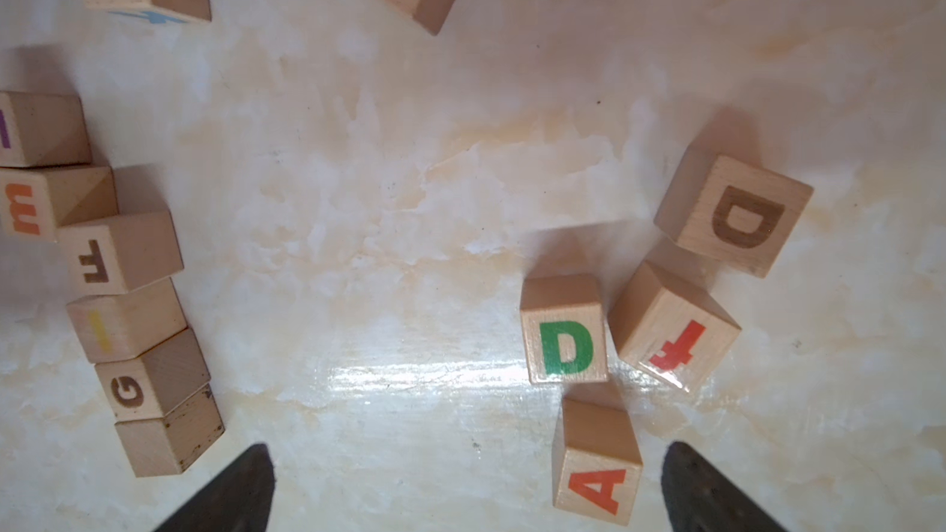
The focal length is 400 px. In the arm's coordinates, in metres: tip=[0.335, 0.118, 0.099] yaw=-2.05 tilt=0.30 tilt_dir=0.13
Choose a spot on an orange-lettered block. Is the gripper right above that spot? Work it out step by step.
Orange-lettered block: at (47, 199)
Spot straight below the gripper: (499, 318)
Gap right in the picture ~ -0.196 m
Gap up in the picture ~ 0.048 m
Picture right, in the arm's axes = (cos(yaw), sin(yaw)) = (cos(-2.05), sin(-2.05)) = (-0.461, -0.887)
Picture up, in the arm's axes = (-sin(yaw), cos(yaw)) = (0.887, -0.461)
Move = gap right * picture right + gap up * picture up = -0.196 * (-0.461, -0.887) + 0.048 * (0.887, -0.461) = (0.133, 0.152) m
New position = tip + move = (0.335, 0.118) + (0.133, 0.152) = (0.468, 0.270) m
Length of the move = sqrt(0.133**2 + 0.152**2) = 0.202 m
Lined up (within 0.02 m)? 0.202 >= 0.02, so no
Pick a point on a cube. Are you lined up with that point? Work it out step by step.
Cube: at (731, 209)
Spot straight below the gripper: (499, 318)
Gap right in the picture ~ 0.074 m
Gap up in the picture ~ 0.052 m
Picture right, in the arm's axes = (cos(yaw), sin(yaw)) = (cos(-2.05), sin(-2.05)) = (-0.461, -0.887)
Picture up, in the arm's axes = (-sin(yaw), cos(yaw)) = (0.887, -0.461)
Move = gap right * picture right + gap up * picture up = 0.074 * (-0.461, -0.887) + 0.052 * (0.887, -0.461) = (0.012, -0.090) m
New position = tip + move = (0.335, 0.118) + (0.012, -0.090) = (0.347, 0.028) m
Length of the move = sqrt(0.012**2 + (-0.090)**2) = 0.091 m
Lined up (within 0.02 m)? 0.091 >= 0.02, so no
